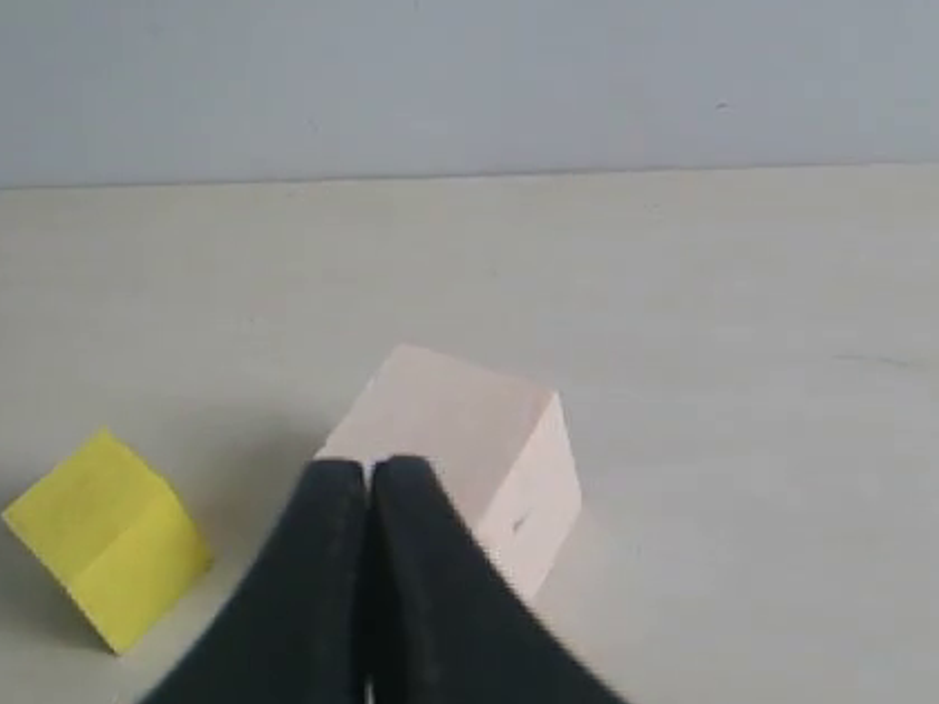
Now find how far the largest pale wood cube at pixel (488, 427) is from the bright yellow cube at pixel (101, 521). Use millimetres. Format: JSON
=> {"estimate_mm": 178}
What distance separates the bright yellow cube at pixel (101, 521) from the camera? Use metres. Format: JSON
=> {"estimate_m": 0.492}
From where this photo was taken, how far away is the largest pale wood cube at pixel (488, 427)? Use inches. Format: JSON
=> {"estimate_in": 17.9}
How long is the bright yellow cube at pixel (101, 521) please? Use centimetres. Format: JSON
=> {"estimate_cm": 8.2}
